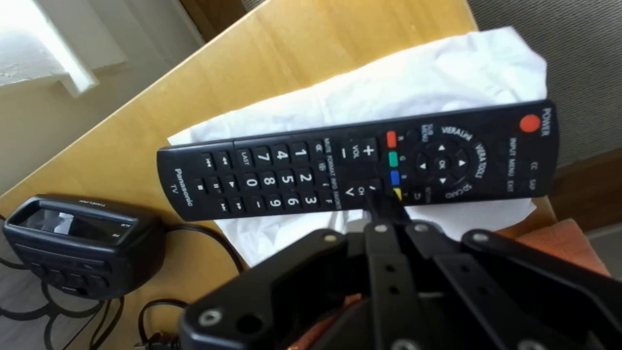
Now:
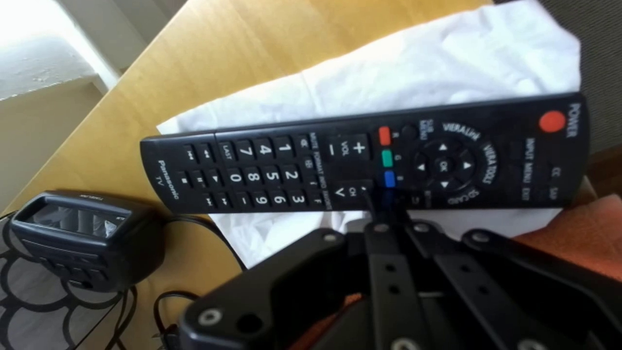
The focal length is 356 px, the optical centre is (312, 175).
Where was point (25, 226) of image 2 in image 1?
[22, 231]
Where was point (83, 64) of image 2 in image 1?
[53, 62]
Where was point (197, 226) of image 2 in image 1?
[198, 234]
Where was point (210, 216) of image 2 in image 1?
[217, 223]
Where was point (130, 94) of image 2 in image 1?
[151, 106]
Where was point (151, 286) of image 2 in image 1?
[137, 294]
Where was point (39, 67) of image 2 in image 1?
[7, 63]
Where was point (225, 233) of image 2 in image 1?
[231, 239]
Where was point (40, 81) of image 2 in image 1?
[8, 77]
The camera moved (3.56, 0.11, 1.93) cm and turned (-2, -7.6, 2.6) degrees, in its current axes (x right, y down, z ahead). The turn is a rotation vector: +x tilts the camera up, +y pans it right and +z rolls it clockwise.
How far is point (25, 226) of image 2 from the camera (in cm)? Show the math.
In image 1: (22, 231)
Lens distortion: small
Without the rotation = (22, 231) rotated by (2, 7.6, -2.6) degrees = (97, 225)
Shift in x = 97 - 25 = 72 px
Pixels from centre = 97 - 312 = -215 px
Depth = (focal length · move right - pixels from centre · move ahead) / shift = (356 · 3.56 - (-215) · 1.93) / 72 = (1267.36 - (-414.95)) / 72 = 1682.31 / 72 = 23.4 cm
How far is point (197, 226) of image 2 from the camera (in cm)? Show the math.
In image 1: (198, 234)
Lens distortion: small
Without the rotation = (198, 234) rotated by (2, 7.6, -2.6) degrees = (251, 223)
Shift in x = 251 - 197 = 54 px
Pixels from centre = 251 - 312 = -61 px
Depth = (focal length · move right - pixels from centre · move ahead) / shift = (356 · 3.56 - (-61) · 1.93) / 54 = (1267.36 - (-117.73)) / 54 = 1385.09 / 54 = 25.6 cm
